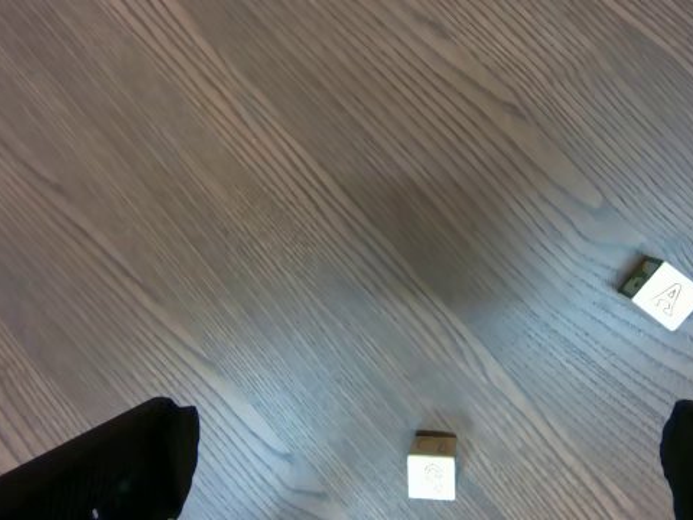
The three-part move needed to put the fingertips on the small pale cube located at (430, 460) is 1 centimetre right, 18 centimetres down and 14 centimetres forward.
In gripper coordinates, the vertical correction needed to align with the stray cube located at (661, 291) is 6 centimetres down.
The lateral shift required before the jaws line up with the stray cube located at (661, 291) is 15 centimetres right.
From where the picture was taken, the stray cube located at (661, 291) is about 27 centimetres away.
